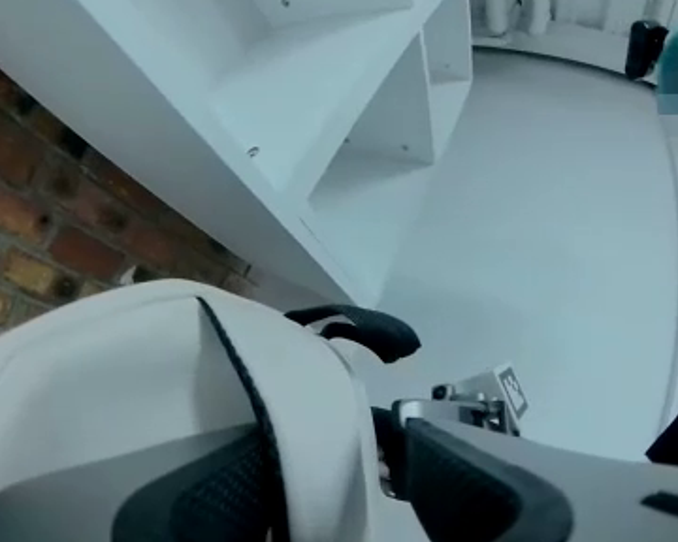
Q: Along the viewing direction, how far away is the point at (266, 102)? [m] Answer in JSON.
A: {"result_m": 0.270}
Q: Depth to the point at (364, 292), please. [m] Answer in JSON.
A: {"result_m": 0.412}
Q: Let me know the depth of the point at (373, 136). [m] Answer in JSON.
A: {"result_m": 0.526}
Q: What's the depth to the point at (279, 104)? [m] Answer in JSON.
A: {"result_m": 0.260}
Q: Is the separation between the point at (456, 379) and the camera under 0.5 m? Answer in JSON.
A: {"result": false}
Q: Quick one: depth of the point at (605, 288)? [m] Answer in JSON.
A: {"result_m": 0.603}
